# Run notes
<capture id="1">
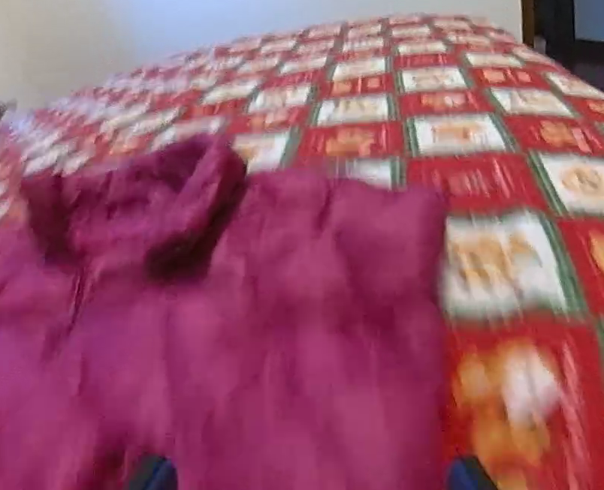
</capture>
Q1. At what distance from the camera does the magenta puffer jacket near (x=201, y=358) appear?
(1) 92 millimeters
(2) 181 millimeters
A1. 2

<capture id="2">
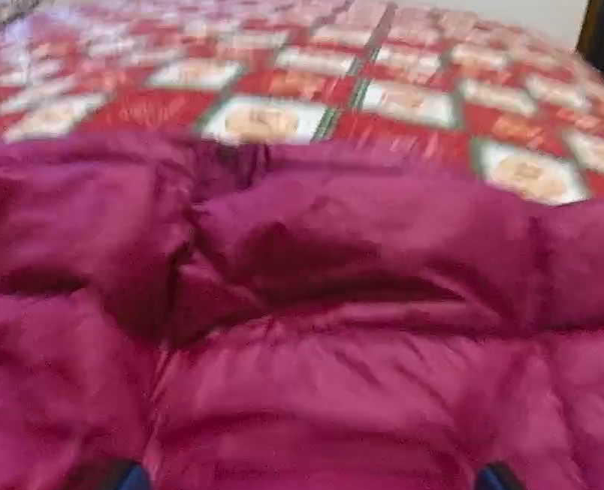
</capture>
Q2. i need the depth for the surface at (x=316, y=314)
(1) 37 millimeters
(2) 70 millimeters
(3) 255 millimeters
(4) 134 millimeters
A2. 4

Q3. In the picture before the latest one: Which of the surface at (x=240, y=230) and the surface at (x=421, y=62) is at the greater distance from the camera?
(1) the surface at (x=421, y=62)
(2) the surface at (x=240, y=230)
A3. 1

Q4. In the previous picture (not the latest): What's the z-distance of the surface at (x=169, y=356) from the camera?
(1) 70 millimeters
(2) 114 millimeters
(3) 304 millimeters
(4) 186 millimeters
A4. 4

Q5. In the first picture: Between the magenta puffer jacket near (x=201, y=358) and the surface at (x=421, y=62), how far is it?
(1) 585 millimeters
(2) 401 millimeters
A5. 1

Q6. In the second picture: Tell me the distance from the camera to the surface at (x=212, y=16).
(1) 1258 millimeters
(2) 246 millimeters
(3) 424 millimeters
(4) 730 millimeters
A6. 4

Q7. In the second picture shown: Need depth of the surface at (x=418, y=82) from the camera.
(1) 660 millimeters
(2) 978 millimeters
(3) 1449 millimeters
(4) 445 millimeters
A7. 4

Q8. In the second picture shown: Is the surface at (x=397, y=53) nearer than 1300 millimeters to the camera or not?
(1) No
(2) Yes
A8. 2

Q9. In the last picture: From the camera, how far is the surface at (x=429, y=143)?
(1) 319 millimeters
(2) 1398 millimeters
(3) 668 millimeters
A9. 1

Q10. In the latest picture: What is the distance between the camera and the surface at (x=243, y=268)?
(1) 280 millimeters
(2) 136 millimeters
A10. 2

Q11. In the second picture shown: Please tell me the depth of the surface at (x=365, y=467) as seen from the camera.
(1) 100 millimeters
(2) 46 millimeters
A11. 1

